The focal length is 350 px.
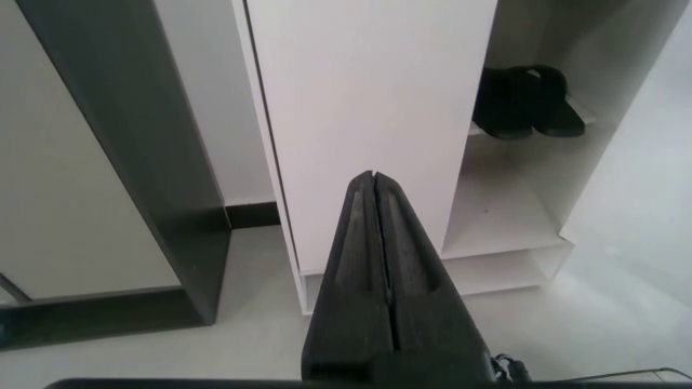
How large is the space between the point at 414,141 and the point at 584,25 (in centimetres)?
37.8

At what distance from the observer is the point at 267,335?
707mm

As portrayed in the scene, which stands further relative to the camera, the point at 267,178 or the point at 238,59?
the point at 267,178

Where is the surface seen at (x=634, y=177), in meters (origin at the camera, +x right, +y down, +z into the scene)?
(0.433, -0.034, 0.526)

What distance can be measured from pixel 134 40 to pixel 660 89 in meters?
0.738

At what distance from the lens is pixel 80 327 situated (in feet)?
2.254

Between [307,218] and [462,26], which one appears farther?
[307,218]

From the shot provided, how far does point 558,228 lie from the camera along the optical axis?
0.677 metres

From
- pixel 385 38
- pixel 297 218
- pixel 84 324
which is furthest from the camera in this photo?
pixel 84 324

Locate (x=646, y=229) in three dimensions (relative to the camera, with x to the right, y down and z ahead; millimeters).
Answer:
(468, 46, 545)

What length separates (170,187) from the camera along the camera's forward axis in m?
0.594

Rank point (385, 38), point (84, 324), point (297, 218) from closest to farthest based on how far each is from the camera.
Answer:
point (385, 38) < point (297, 218) < point (84, 324)

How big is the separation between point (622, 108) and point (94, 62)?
715 mm

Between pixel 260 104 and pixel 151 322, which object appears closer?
pixel 260 104

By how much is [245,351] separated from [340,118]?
506 mm

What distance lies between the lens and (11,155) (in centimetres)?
42.1

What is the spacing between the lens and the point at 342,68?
1.318 feet

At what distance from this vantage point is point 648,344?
0.688 m

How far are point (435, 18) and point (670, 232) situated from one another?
0.482 metres

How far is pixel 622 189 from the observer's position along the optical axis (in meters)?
0.547

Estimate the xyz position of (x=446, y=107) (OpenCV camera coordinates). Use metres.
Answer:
(0.126, -0.119, 0.448)

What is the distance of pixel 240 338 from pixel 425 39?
63.3cm

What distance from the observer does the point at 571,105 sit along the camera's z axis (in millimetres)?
594
